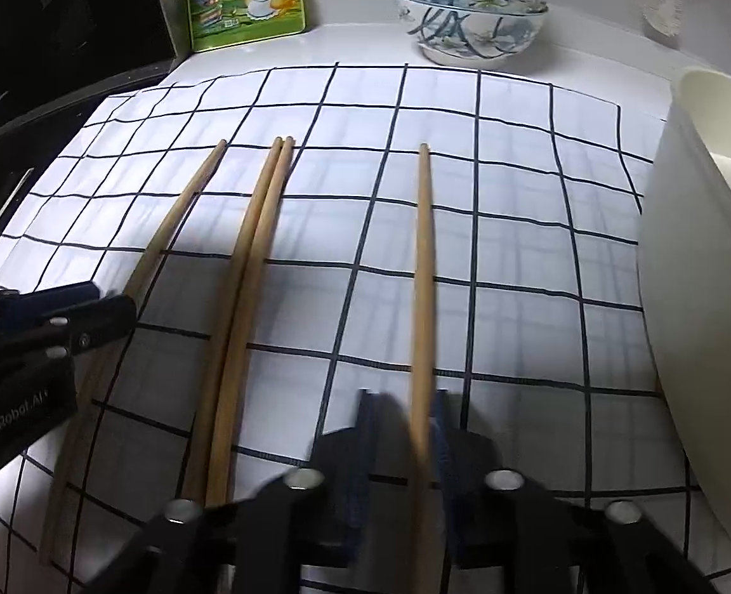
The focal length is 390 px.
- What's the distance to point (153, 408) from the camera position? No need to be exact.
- 13 cm
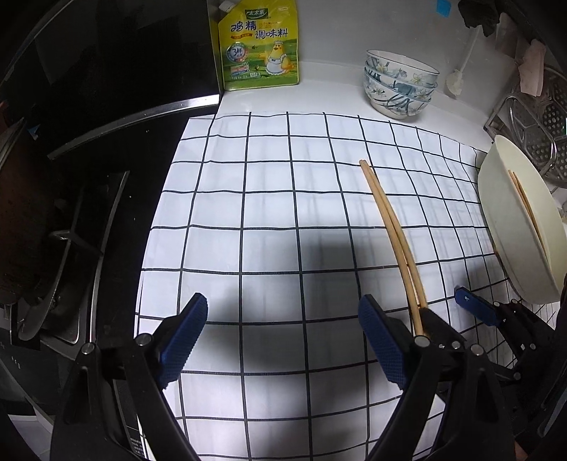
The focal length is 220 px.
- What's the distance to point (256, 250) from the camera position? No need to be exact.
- 18 cm
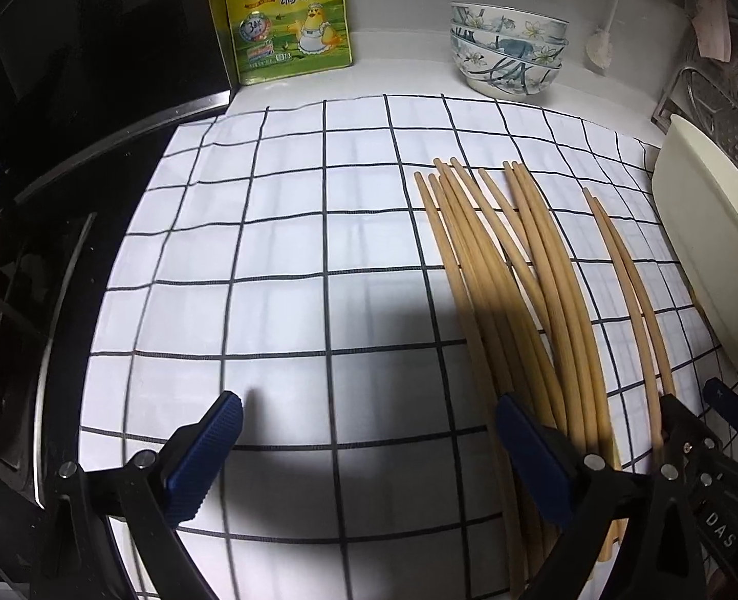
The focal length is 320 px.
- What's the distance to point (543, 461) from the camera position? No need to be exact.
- 7 cm
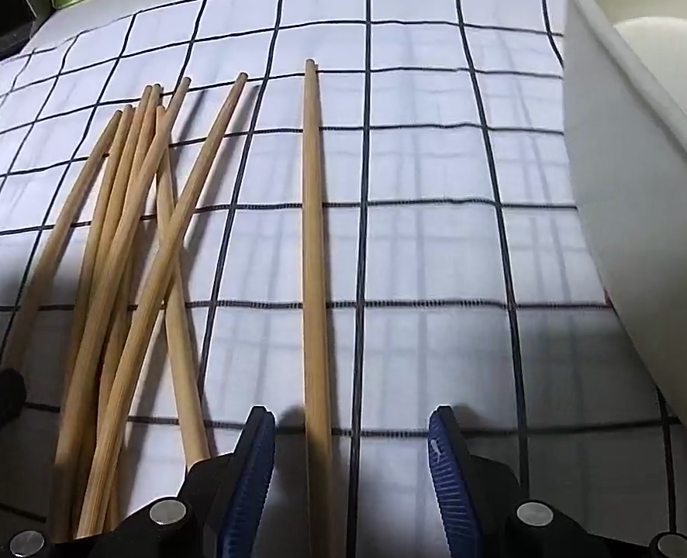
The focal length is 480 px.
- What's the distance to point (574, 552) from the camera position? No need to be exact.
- 6 cm
